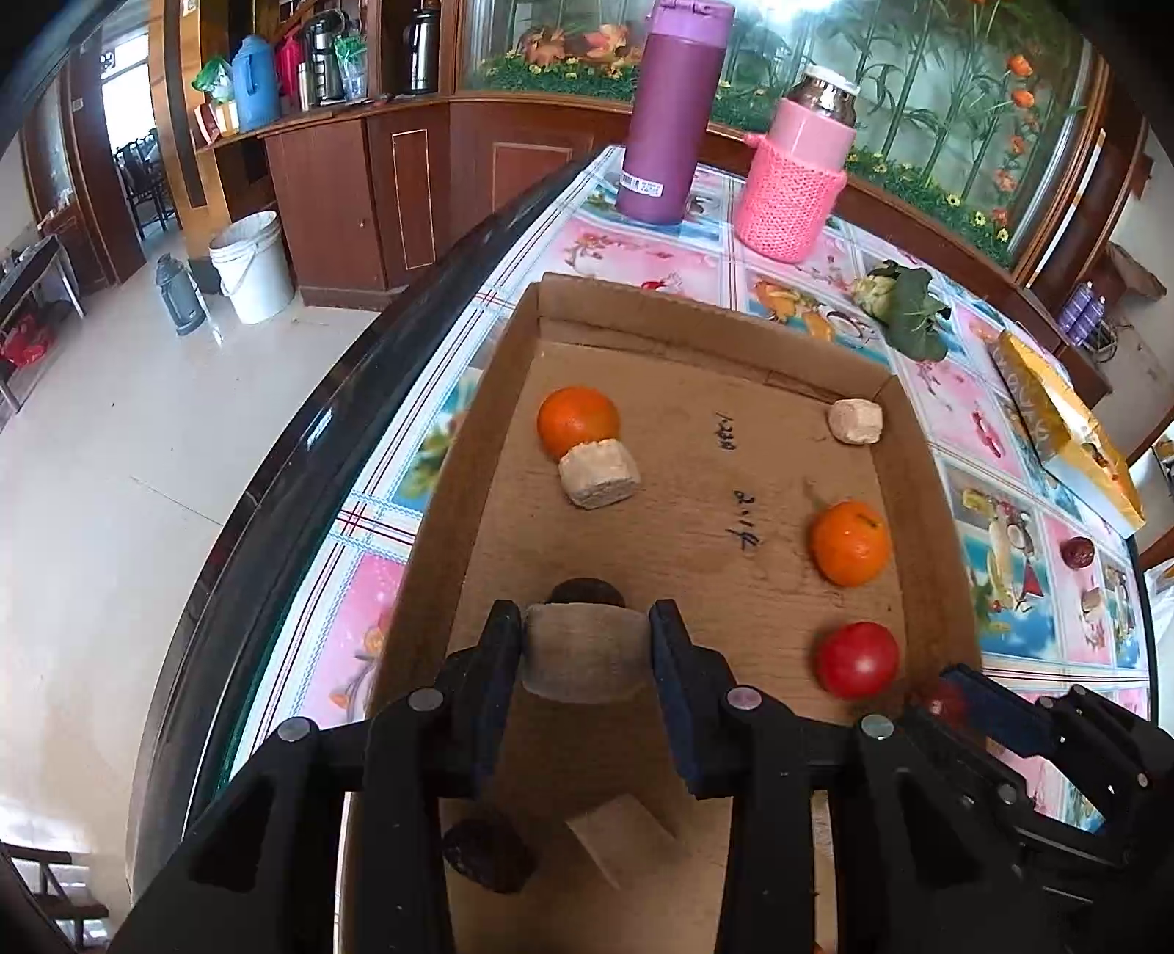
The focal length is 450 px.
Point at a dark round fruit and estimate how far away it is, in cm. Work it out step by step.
Position in the image: (585, 589)
Edge pixels: (552, 589), (620, 593)
Span in the image = √((620 − 552)² + (593 − 589)²) = 68 px
True span ≈ 2.1 cm
Depth = focal length × true span / span in the image = 450 × 2.1 / 68 = 13.9 cm
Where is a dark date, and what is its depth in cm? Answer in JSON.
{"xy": [489, 852], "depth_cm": 9.5}
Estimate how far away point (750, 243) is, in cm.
33.1
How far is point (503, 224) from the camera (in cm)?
29.5
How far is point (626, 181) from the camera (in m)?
0.316
